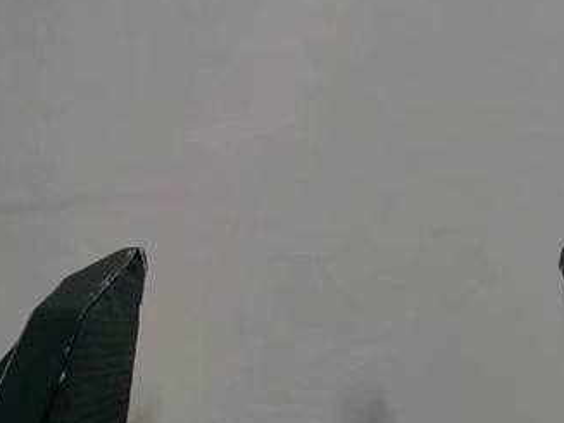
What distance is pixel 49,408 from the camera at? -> About 0.074 meters.
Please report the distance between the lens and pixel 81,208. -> It's roughly 0.285 meters from the lens.
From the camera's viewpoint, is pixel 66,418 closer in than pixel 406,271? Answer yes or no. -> Yes.
